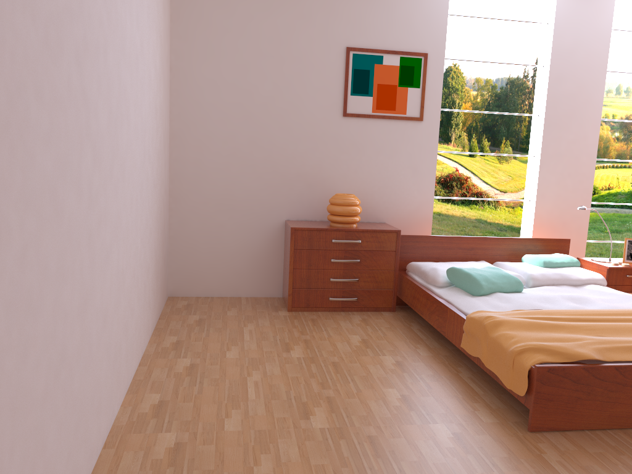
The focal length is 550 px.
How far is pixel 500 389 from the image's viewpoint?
9.09 ft

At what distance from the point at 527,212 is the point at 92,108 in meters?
3.87

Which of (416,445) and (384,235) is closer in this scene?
(416,445)

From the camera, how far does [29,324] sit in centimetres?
127

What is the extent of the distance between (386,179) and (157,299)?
1970 mm

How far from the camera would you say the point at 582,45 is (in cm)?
444

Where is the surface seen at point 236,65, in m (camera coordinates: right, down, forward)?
(-0.59, -1.27, 4.05)

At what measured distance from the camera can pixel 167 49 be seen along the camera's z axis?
12.6ft

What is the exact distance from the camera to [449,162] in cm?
658

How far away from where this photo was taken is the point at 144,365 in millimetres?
2875

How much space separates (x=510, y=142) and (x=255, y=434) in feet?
17.8

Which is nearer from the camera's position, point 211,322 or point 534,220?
point 211,322

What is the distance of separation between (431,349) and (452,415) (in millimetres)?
871

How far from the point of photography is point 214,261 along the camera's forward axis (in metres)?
4.25

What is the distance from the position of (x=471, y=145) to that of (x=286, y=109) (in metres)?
3.20

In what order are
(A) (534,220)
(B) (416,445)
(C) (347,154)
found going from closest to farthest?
(B) (416,445) → (C) (347,154) → (A) (534,220)

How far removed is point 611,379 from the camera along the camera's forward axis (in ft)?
7.74

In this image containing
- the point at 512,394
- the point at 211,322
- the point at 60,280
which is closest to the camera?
the point at 60,280

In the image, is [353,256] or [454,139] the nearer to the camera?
[353,256]

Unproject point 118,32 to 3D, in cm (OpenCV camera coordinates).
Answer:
(-79, -82, 219)

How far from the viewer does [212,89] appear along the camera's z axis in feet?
13.3

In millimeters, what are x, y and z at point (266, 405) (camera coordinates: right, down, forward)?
(-222, 763, 2475)

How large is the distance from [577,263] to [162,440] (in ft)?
10.6
